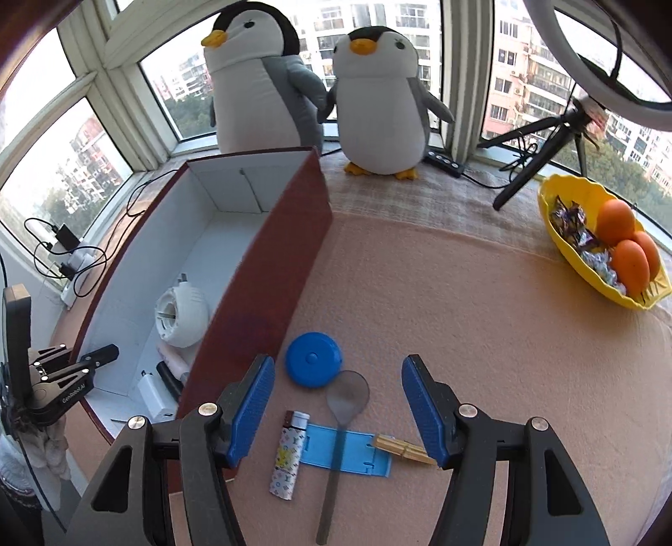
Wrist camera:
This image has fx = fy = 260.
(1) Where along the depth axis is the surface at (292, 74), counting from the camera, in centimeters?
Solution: 24.7 centimeters
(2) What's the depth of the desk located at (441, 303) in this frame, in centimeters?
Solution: 24.0 centimeters
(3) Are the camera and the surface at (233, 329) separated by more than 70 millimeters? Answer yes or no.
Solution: yes
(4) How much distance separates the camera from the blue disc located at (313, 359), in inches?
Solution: 8.6 inches
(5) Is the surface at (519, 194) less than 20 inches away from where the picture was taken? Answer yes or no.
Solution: yes
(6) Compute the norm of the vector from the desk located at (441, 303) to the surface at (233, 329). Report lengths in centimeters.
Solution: 18.8 centimeters
